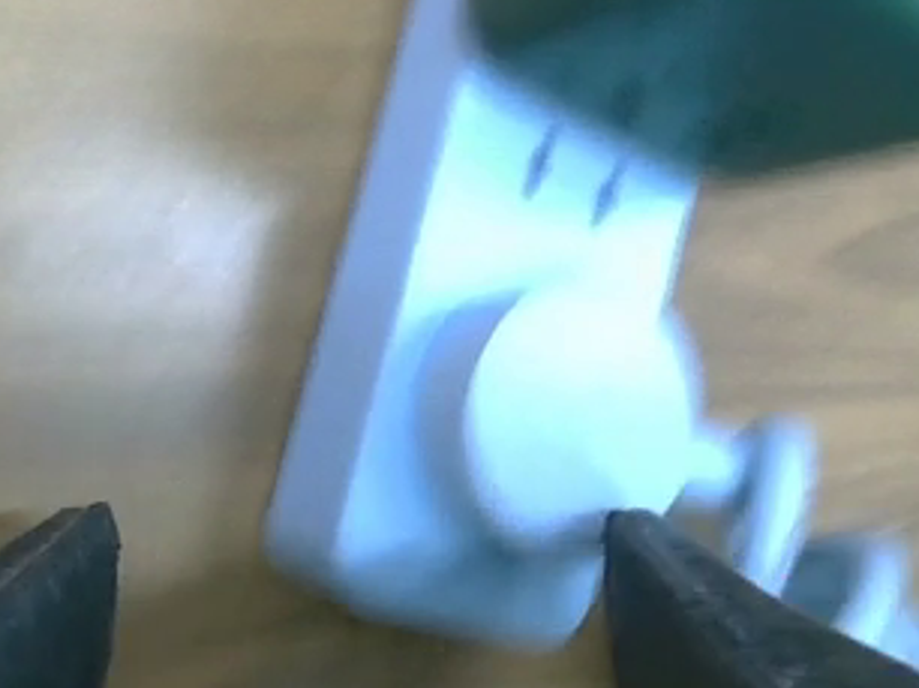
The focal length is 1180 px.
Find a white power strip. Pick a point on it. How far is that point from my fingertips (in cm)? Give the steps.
Where the fingertips would meet: pixel (358, 533), depth ~ 14.9 cm
White power strip: pixel (500, 199), depth ~ 16.5 cm
Forward = object depth - fingertip depth = 16.5 - 14.9 = 1.6 cm
Right of the fingertips ~ 1.9 cm
Down from the fingertips ~ -4.5 cm
Straight-line distance = sqrt(forward**2 + right**2 + down**2) = sqrt(1.6**2 + 1.9**2 + (-4.5)**2) = 5.1 cm
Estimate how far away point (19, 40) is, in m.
0.155
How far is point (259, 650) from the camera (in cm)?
17.5
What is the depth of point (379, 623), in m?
0.185
